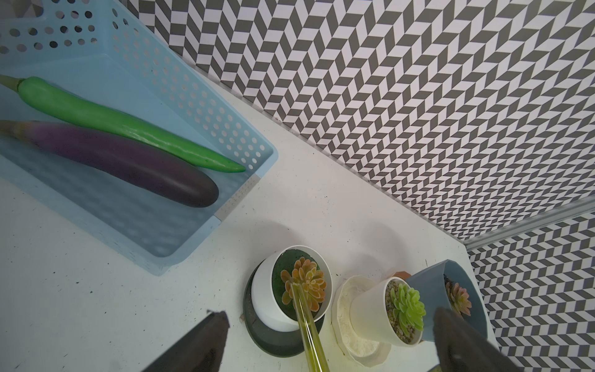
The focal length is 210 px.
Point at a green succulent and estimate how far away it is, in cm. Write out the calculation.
Pixel: (407, 312)
Endpoints: (393, 314), (422, 302)
Apparent size = sqrt((422 - 393)^2 + (314 - 302)^2) = 31 px
Actual size: about 4.8 cm
Distance = focal length * actual size / apparent size = 210 * 4.8 / 31 = 32.5 cm
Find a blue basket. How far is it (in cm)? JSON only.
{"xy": [87, 47], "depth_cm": 30.8}
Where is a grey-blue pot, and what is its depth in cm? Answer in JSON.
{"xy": [426, 281], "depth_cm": 40.0}
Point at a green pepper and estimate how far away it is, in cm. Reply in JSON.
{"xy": [81, 118], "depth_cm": 24.8}
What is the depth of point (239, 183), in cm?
35.7
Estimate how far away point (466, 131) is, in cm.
51.0
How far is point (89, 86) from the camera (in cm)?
29.8
